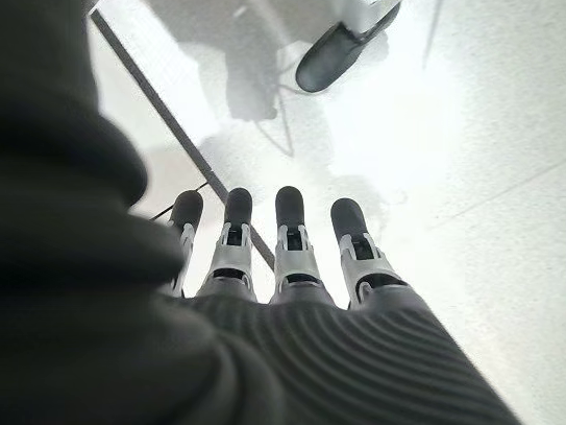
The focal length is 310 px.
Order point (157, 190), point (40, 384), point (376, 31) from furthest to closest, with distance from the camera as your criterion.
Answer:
point (376, 31) > point (157, 190) > point (40, 384)

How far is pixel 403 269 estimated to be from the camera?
635 mm

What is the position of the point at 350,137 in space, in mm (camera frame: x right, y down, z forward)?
(119, -135, 574)

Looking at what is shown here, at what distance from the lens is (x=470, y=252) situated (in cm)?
61.4

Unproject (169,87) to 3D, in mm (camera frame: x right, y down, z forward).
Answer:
(-217, -241, 563)

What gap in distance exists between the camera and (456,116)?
0.55 m

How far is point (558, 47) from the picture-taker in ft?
1.64

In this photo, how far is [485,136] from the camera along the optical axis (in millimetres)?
555

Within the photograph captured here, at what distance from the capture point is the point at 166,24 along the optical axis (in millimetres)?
536

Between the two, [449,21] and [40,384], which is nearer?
[40,384]

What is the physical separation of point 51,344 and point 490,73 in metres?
0.64

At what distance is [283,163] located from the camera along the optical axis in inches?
23.41

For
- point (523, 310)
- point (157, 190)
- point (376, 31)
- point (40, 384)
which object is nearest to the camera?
point (40, 384)

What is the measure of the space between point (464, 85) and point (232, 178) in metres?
0.41

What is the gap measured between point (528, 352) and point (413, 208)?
35.2 cm

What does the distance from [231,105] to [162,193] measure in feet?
0.84

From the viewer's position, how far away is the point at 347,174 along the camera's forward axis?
594mm

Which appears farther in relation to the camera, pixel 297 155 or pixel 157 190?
pixel 297 155

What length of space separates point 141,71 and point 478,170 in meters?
0.62

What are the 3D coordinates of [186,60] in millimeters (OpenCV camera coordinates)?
(-180, -285, 551)

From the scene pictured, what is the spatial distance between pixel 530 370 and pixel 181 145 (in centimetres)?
77.1

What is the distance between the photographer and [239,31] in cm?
53.2
